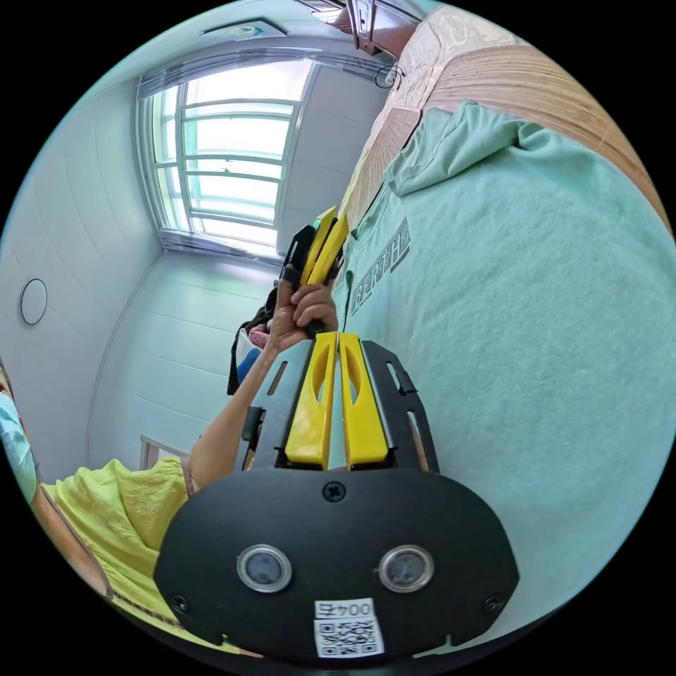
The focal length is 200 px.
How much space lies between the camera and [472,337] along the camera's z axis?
0.120 metres

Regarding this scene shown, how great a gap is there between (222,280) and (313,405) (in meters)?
3.091

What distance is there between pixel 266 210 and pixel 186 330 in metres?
1.880

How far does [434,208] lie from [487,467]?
25.7 centimetres

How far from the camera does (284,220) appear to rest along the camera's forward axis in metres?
2.139

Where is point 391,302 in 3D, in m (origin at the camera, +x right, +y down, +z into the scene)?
(0.075, -0.058, 0.263)

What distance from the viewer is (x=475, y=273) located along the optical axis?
124 mm

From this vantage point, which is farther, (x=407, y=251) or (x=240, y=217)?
(x=240, y=217)

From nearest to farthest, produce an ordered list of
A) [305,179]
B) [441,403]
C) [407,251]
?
[441,403], [407,251], [305,179]

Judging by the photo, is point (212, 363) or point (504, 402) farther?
point (212, 363)

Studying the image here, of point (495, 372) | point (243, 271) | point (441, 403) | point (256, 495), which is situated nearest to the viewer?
point (256, 495)

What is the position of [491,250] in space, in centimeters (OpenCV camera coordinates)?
(11.4, -6.9, 11.0)

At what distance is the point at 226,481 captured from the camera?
4.5cm

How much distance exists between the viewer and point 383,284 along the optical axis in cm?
30.2

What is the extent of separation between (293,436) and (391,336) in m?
0.199

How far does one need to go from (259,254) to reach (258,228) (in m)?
0.379

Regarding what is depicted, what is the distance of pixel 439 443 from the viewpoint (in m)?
0.122

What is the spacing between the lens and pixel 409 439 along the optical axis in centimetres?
6.4

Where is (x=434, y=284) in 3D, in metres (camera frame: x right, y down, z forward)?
(0.096, -0.058, 0.174)

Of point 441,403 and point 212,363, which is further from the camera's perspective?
point 212,363

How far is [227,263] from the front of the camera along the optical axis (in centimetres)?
258.9

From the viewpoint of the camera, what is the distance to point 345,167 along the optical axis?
1.483m

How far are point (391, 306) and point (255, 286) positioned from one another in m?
2.800
